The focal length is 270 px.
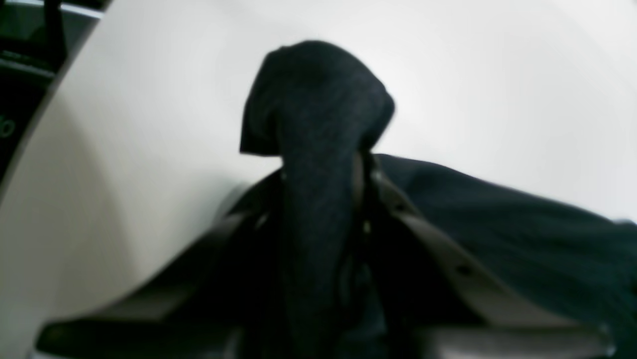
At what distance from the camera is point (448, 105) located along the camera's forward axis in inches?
8.94

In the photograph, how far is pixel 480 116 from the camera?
229 mm

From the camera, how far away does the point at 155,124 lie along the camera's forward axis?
18.4cm

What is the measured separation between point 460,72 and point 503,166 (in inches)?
3.58

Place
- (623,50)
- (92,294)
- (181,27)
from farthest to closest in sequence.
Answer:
(623,50)
(181,27)
(92,294)

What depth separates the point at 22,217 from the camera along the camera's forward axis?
15.8 cm

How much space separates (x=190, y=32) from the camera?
0.679 feet

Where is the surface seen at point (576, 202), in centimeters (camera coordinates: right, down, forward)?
(21.0, 1.7, 22.3)

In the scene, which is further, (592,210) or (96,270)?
(592,210)

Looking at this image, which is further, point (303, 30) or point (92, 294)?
point (303, 30)

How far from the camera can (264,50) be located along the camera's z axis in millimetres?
213

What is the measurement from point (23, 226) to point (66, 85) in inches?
3.76

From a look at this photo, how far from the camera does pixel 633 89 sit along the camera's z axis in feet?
0.888

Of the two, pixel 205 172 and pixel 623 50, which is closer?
pixel 205 172

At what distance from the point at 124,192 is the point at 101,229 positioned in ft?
0.083

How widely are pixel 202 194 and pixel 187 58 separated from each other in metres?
0.105

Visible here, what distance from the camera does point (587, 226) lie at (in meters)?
0.205

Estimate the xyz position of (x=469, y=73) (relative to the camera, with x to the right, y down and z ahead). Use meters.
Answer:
(0.129, -0.097, 0.240)

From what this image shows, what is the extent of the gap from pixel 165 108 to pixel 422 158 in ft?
0.626

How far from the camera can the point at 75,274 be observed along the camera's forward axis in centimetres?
15.5

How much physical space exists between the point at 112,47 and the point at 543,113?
35.7cm

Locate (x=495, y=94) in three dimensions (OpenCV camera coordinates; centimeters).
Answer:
(15.3, -7.8, 23.8)

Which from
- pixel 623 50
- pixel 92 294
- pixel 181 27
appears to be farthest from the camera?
pixel 623 50
